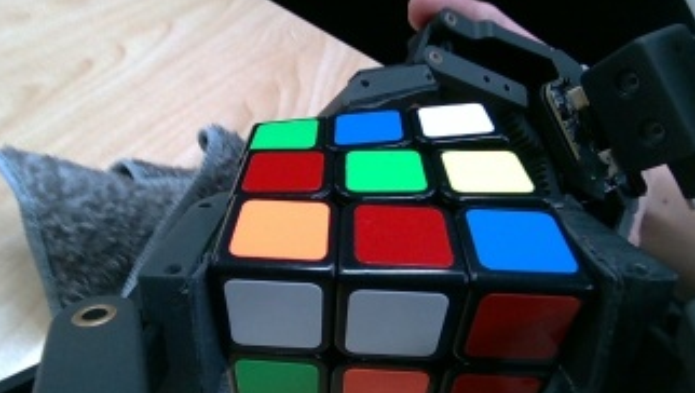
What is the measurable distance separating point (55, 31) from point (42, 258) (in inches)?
8.85

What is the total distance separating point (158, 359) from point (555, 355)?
62 mm

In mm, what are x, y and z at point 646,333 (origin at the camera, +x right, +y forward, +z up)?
(43, 67, -20)

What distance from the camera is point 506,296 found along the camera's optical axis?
0.068 meters

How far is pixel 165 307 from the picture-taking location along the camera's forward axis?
70 millimetres

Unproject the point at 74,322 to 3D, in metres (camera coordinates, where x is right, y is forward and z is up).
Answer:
(-0.040, 0.066, -0.019)

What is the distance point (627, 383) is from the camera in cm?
6.8

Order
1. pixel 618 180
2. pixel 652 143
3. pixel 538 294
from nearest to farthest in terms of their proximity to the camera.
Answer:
pixel 538 294 → pixel 652 143 → pixel 618 180

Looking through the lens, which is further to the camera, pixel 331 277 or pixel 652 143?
pixel 652 143

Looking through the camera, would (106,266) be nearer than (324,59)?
Yes

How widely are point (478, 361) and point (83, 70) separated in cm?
31.8

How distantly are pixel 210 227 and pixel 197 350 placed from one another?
2.3cm

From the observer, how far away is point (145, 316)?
7.1 cm

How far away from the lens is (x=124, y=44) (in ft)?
1.122

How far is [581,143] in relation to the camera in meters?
0.178

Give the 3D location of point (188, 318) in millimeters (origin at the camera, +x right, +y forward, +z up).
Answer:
(-24, 70, -19)

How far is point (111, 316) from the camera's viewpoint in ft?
0.225

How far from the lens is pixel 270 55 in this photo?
422mm

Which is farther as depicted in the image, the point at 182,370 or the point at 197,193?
the point at 197,193

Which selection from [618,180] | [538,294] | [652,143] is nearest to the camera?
[538,294]

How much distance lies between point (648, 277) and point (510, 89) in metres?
0.126

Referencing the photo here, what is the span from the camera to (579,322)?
71 millimetres

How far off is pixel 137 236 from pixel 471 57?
0.148 metres
